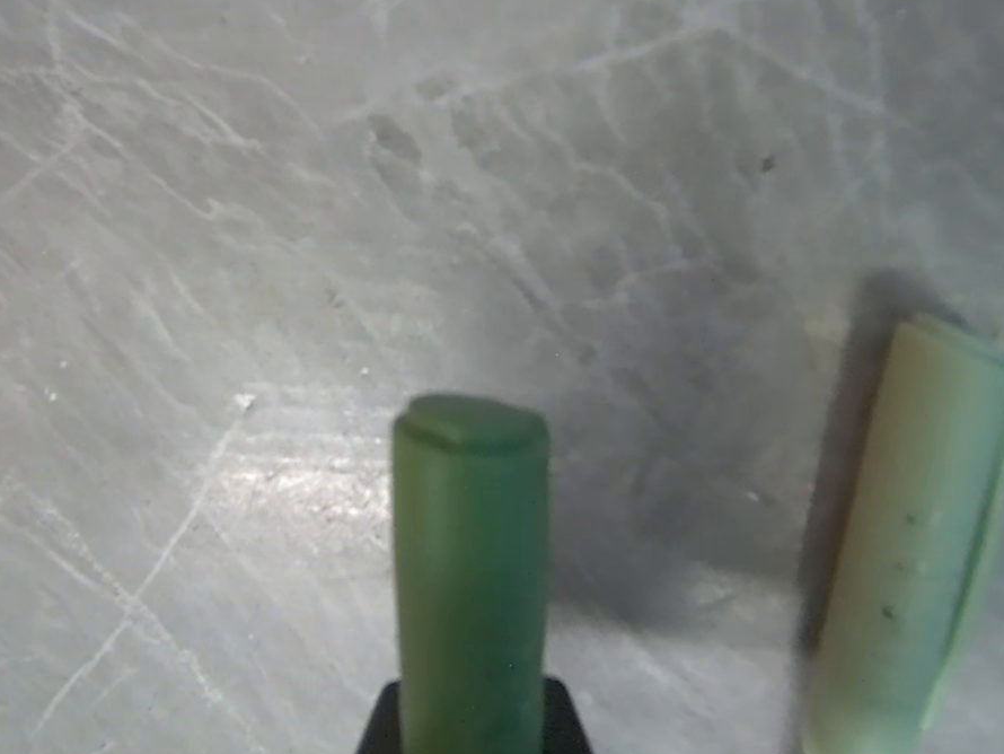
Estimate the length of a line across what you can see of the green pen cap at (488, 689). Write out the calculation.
Actual size ≈ 1.3 cm
Opposite edges: (399, 689), (542, 689)
Size in pixels = 542 − 399 = 143 px
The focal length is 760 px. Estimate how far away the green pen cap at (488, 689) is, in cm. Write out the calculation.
Depth = focal length × actual size / size in pixels = 760 × 1.3 / 143 = 6.9 cm
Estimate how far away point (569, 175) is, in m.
0.096
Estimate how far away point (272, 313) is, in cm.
10.8
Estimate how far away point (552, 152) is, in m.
0.096
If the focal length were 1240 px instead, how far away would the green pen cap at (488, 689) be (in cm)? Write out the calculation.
Depth = focal length × actual size / size in pixels = 1240 × 1.3 / 143 = 11.3 cm
